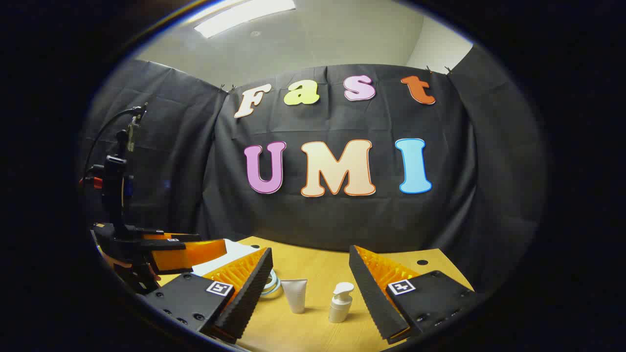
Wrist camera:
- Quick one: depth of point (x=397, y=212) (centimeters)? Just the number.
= 64.2
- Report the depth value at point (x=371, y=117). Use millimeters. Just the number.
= 768
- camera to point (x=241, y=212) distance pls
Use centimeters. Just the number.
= 87.5
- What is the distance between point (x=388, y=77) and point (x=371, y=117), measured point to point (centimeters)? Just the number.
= 46.3
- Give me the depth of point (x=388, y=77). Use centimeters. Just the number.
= 77.0
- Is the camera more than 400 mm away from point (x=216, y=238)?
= Yes.
